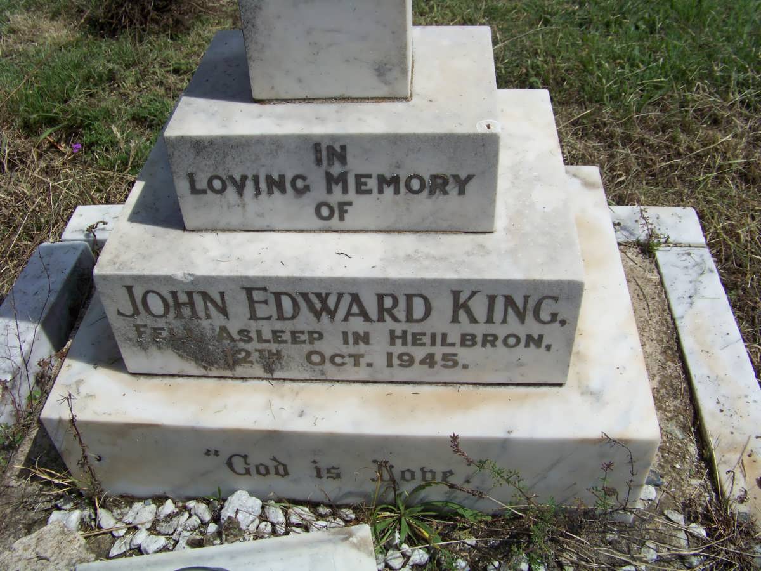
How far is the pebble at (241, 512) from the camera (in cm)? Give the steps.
Edges: (238, 490), (224, 524)
True span ≈ 4.9 cm
Apparent span = sqrt((238 - 224)^2 + (524 - 490)^2) = 37 px
Focal length ≈ 790 px
Distance from the camera = focal length * true span / apparent span = 790 * 4.9 / 37 = 104.6 cm
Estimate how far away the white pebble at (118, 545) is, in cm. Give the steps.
Edges: (108, 554), (130, 539)
True span ≈ 3.2 cm
Apparent span = sqrt((130 - 108)^2 + (554 - 539)^2) = 27 px
Distance from the camera = focal length * true span / apparent span = 790 * 3.2 / 27 = 93.6 cm
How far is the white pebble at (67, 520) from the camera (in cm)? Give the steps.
Edges: (47, 520), (81, 520)
True span ≈ 4.1 cm
Apparent span = 81 - 47 = 34 px
Distance from the camera = focal length * true span / apparent span = 790 * 4.1 / 34 = 95.3 cm
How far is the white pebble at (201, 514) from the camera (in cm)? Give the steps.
Edges: (193, 504), (211, 519)
True span ≈ 3.2 cm
Apparent span = sqrt((211 - 193)^2 + (519 - 504)^2) = 23 px
Distance from the camera = focal length * true span / apparent span = 790 * 3.2 / 23 = 109.9 cm
